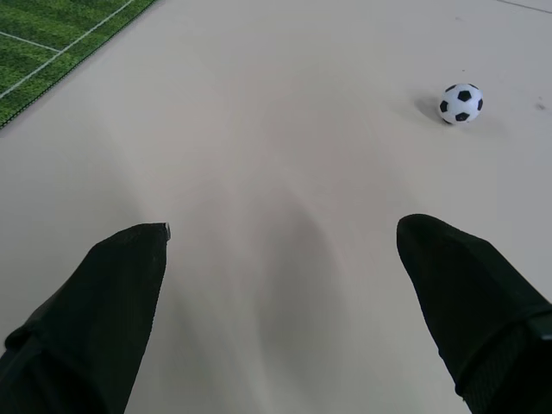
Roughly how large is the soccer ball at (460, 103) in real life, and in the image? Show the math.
Real size ≈ 2.1 cm
Edge pixels: (440, 103), (482, 103)
Size in the image = 482 - 440 = 42 px
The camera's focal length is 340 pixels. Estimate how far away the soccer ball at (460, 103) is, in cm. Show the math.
Distance = focal length * real size / size in the image = 340 * 2.1 / 42 = 17.0 cm
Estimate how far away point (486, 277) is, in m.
0.064
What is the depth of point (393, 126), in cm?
18.0
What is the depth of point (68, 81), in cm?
18.6
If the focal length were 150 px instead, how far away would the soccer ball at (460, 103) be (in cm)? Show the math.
Distance = focal length * real size / size in the image = 150 * 2.1 / 42 = 7.5 cm
